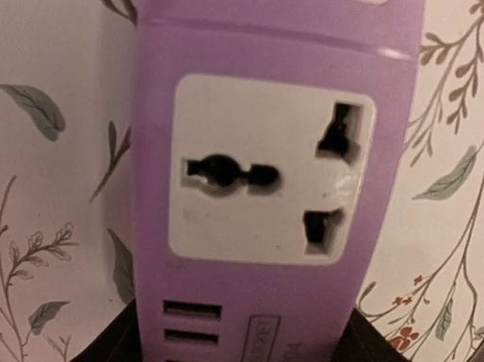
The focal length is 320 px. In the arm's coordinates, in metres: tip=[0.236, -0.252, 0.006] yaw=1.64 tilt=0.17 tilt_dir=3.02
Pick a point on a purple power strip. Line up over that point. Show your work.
Purple power strip: at (247, 57)
Going straight down, the gripper lands at: (240, 312)
Offset right in the image ≈ 0.000 m
Offset up in the image ≈ 0.075 m
Image right, in the arm's axes = (cos(yaw), sin(yaw)) = (cos(1.64), sin(1.64)) = (-0.069, 0.998)
Image up, in the arm's axes = (-sin(yaw), cos(yaw)) = (-0.998, -0.069)
Move = offset right * image right + offset up * image up = 0.000 * (-0.069, 0.998) + 0.075 * (-0.998, -0.069) = (-0.075, -0.005) m
New position = tip + move = (0.236, -0.252) + (-0.075, -0.005) = (0.161, -0.257) m
Distance to move = sqrt((-0.075)^2 + (-0.005)^2) = 0.075 m
Lined up before the move (within 0.02 m)? 0.075 >= 0.02, so no
